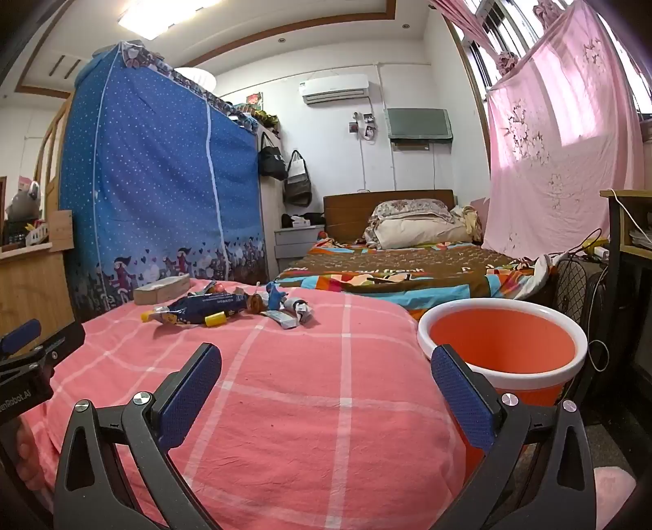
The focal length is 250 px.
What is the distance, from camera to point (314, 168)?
2654mm

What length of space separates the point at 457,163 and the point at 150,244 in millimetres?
2728

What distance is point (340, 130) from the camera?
2514mm

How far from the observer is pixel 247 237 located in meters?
1.694

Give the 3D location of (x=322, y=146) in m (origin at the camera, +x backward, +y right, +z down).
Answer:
(-2.589, -0.010, -1.418)

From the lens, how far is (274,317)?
32.2 centimetres

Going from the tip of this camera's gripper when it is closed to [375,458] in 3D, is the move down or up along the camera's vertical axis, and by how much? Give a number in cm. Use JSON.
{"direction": "down", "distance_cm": 9.1}

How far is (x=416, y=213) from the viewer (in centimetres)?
202.3

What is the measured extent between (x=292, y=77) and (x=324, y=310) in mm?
3302

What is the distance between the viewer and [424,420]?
166 millimetres

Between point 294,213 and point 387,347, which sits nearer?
point 387,347

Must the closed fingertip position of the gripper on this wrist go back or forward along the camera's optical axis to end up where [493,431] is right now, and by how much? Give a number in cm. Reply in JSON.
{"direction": "back", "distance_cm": 7.8}

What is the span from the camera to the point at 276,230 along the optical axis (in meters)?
2.370

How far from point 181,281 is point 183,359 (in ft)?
1.090

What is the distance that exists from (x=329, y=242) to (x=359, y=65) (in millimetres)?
2291

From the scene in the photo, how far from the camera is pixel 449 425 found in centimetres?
16.9

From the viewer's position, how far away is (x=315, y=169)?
2.657 meters

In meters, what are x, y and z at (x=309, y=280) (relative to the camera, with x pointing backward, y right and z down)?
(-0.767, -0.041, 0.025)

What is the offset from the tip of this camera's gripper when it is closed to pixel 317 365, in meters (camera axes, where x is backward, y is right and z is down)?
(-0.098, -0.007, 0.053)

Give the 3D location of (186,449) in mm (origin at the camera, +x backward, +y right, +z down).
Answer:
(-130, -101, 131)

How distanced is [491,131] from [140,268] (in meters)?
2.297

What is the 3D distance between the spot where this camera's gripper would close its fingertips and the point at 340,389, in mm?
95

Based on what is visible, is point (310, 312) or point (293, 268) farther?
point (293, 268)

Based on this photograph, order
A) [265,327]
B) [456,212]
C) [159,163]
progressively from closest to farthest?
1. [265,327]
2. [159,163]
3. [456,212]

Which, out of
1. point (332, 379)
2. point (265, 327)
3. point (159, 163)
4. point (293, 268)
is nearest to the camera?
point (332, 379)

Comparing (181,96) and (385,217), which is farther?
(385,217)

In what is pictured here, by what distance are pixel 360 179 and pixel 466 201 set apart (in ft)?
3.791
